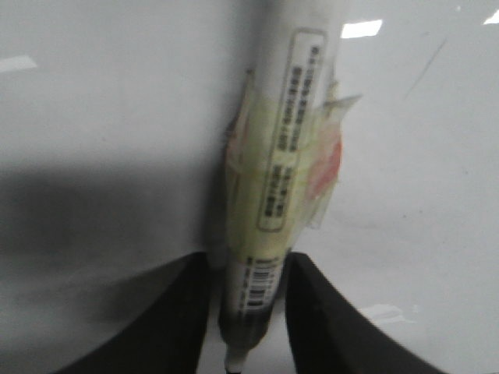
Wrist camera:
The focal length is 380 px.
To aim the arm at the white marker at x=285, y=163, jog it one centimetre right and four centimetres up.
